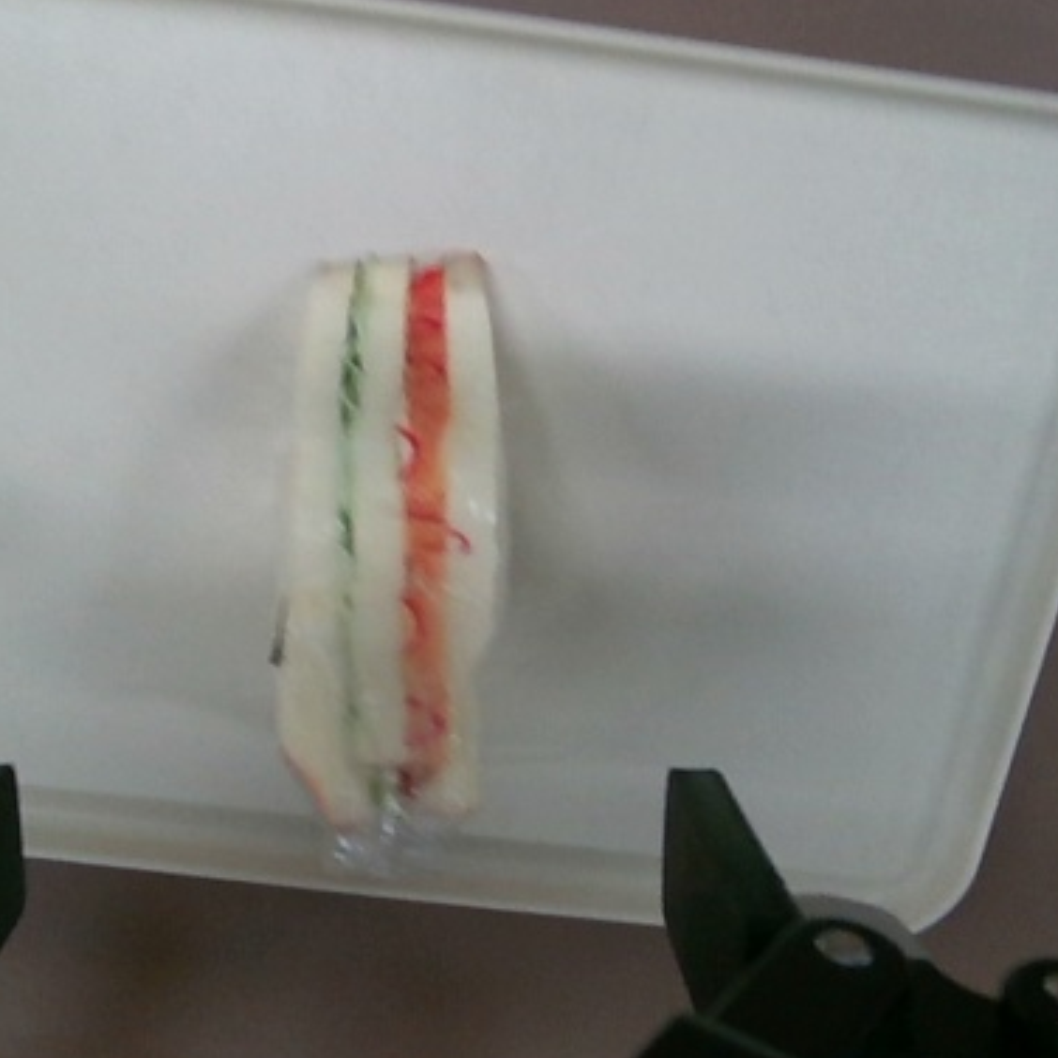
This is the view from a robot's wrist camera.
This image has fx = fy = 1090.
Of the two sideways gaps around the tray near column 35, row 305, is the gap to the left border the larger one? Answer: No.
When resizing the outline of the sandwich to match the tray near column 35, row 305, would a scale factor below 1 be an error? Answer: Yes.
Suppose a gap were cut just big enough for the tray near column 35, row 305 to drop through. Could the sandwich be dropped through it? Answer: Yes.
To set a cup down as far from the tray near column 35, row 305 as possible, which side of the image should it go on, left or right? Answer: Right.
